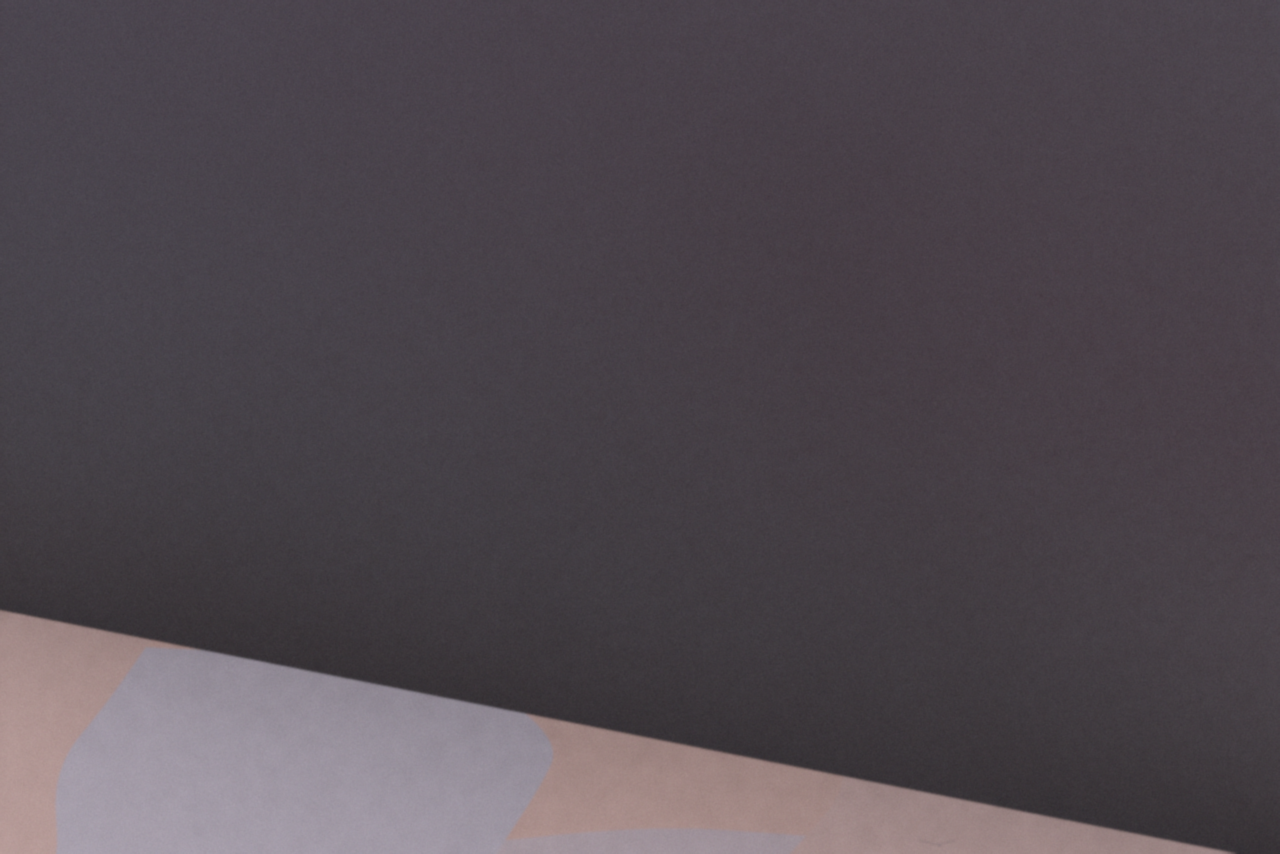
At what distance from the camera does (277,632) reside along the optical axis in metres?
0.600

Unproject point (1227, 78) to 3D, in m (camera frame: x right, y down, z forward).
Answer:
(0.080, -0.048, 0.500)

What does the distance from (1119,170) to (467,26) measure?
0.105 metres

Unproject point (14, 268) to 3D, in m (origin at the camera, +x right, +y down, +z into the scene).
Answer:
(-0.103, -0.026, 0.606)

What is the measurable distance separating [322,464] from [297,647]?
0.107 ft

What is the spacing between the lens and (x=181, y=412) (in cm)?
59.7

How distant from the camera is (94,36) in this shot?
58.7 centimetres

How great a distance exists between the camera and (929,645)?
1.784ft

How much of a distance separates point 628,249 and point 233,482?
0.086m

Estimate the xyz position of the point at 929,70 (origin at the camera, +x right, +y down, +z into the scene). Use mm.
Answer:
(41, -51, 520)

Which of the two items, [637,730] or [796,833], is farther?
[637,730]

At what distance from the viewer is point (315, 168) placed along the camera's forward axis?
22.57 inches

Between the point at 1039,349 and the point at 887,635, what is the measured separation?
0.171ft

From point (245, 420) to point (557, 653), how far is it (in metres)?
0.065

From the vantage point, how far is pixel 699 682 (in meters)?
0.564

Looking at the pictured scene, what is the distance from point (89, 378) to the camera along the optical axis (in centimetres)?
60.4

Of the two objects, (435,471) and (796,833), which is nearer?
(796,833)

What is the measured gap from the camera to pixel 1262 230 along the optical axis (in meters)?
0.503

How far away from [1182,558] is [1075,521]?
1.7cm

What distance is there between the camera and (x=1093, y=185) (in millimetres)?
513

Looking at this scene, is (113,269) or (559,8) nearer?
(559,8)
